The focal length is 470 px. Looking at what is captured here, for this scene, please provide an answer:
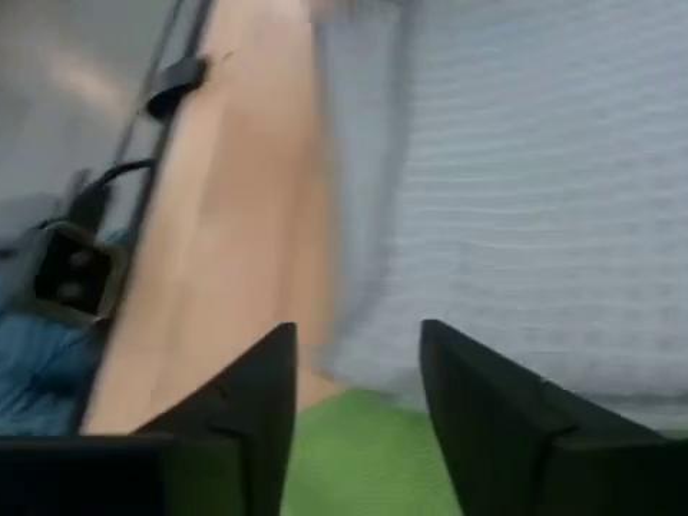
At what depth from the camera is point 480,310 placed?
15.1 cm

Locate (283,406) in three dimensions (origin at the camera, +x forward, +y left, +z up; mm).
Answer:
(81, 11, -26)

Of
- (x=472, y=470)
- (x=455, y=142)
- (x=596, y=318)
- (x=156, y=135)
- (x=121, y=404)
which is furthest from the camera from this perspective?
(x=156, y=135)

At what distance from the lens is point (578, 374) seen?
5.15 inches

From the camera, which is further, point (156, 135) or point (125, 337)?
point (156, 135)

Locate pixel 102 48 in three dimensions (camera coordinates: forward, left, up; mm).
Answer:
(2484, 1347, 1170)

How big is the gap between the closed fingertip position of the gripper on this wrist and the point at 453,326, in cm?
5.4

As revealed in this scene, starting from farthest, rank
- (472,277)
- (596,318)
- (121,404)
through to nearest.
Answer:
(121,404)
(472,277)
(596,318)

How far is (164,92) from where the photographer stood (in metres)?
0.310

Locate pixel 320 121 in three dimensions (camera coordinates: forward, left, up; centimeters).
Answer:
(22.9, 1.2, 6.7)

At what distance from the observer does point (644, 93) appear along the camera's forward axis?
0.155 m

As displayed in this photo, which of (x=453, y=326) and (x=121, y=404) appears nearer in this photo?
(x=453, y=326)

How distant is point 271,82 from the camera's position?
26.5cm

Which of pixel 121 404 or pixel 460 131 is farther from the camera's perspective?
pixel 121 404

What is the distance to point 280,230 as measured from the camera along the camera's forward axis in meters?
0.212

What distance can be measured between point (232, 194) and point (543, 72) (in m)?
0.151

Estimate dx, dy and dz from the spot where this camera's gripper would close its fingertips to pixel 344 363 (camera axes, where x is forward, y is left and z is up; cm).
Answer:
(5.8, 0.3, -1.9)

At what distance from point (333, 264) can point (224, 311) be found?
0.058 meters

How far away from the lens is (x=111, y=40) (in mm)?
2481

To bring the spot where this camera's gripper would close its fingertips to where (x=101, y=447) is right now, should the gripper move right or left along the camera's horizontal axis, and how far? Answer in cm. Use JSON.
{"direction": "left", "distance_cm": 2.1}

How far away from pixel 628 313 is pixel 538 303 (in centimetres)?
2.3

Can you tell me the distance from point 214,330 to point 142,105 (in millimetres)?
204

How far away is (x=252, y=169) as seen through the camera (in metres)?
0.240

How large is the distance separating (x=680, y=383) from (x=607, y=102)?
92mm

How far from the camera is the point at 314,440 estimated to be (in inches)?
6.28

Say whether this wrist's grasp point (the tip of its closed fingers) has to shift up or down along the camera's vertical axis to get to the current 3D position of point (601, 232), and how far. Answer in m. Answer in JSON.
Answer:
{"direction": "up", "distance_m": 0.027}

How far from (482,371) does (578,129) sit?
0.383ft
